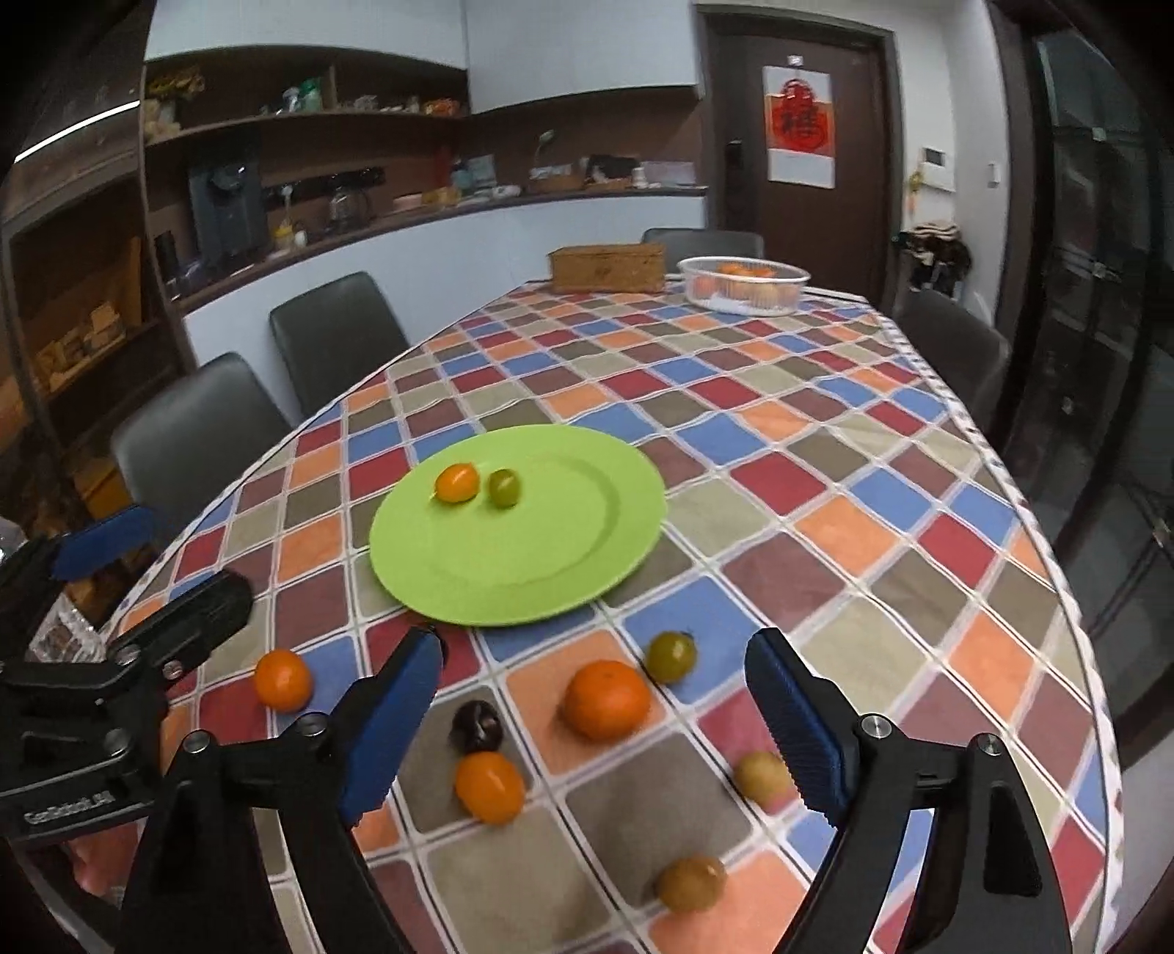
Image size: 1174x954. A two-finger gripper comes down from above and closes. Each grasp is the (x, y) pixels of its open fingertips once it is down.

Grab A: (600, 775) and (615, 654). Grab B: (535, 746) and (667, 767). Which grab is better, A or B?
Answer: A

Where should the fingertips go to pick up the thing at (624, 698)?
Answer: [[547, 717], [669, 704]]

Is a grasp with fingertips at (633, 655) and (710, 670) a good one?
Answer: Yes

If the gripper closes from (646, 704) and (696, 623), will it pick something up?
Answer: No

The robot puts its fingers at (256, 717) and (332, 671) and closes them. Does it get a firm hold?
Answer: Yes

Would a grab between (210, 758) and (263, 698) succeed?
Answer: No

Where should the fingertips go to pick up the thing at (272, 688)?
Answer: [[264, 725], [321, 657]]

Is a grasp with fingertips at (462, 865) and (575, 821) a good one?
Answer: No

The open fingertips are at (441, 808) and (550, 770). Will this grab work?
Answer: Yes

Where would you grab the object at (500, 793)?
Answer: [[459, 829], [535, 758]]

